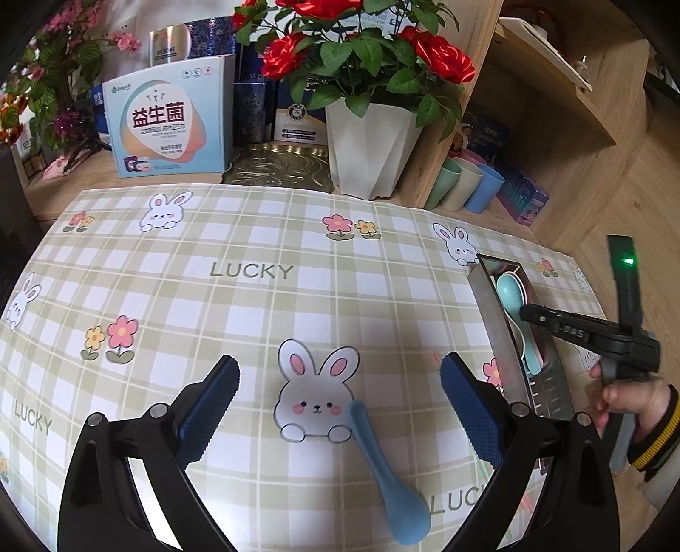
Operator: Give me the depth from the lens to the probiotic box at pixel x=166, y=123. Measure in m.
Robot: 0.336 m
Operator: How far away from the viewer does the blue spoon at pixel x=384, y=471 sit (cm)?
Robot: 16.9 cm
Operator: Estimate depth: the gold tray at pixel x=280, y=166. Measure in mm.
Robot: 489 mm
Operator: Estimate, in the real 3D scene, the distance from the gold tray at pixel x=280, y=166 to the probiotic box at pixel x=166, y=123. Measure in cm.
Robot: 25.5 cm
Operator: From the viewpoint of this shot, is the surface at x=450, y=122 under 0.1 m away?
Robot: No
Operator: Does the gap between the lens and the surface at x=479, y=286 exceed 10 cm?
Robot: Yes
